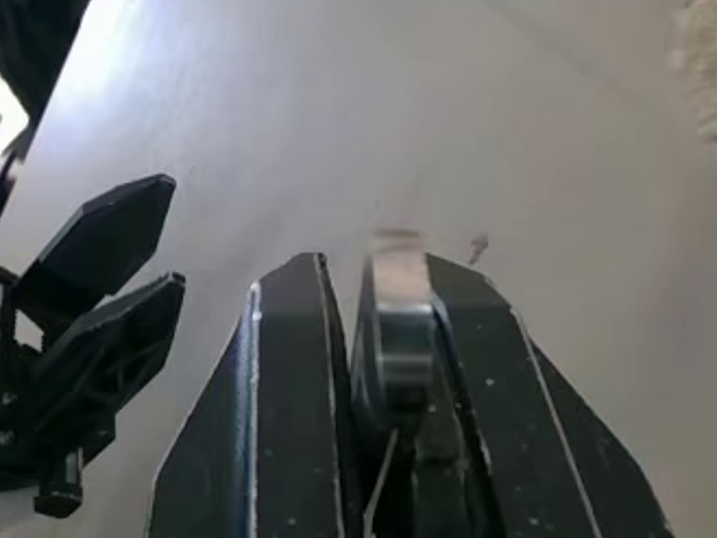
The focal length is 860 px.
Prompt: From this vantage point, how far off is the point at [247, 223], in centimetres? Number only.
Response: 34.2

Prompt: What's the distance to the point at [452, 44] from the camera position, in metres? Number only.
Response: 0.272

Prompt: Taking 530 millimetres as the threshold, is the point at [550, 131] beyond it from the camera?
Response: no

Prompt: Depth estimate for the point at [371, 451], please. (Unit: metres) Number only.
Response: 0.069

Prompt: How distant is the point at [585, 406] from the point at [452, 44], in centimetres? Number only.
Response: 21.6

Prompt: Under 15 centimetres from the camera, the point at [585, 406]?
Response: yes

